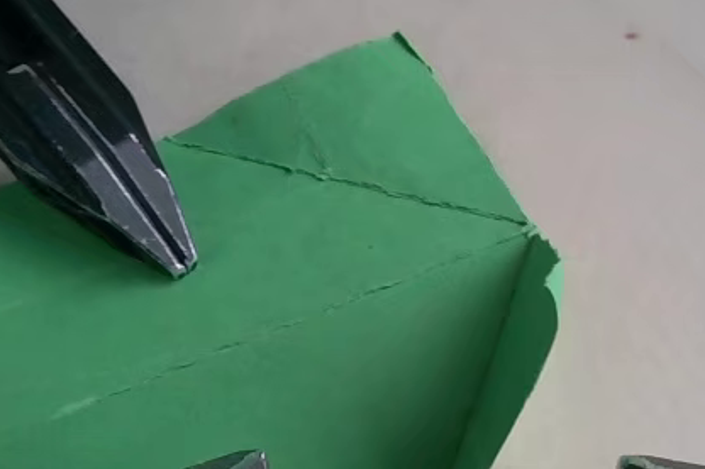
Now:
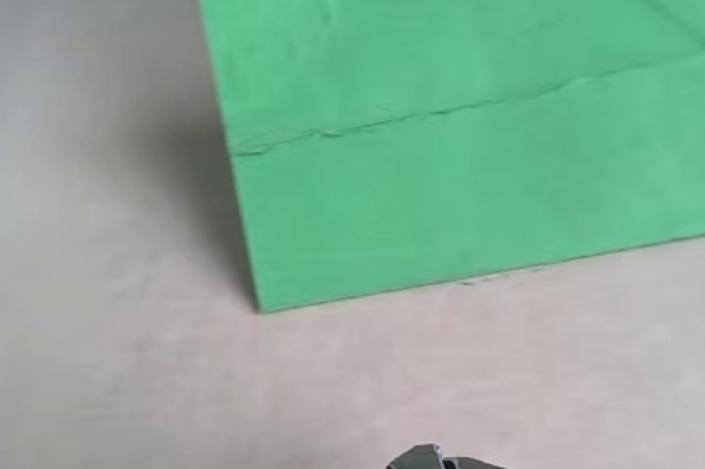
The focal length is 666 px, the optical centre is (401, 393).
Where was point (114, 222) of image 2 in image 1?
out of view
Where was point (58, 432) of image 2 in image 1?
out of view
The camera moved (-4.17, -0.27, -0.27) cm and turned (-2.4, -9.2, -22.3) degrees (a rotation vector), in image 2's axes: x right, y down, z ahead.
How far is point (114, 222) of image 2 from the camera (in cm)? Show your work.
Same point in image 1: out of view, so can't triangulate
Estimated depth ≈ 16.1 cm
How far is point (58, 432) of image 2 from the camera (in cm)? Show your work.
Same point in image 1: out of view, so can't triangulate
Estimated depth ≈ 13.5 cm
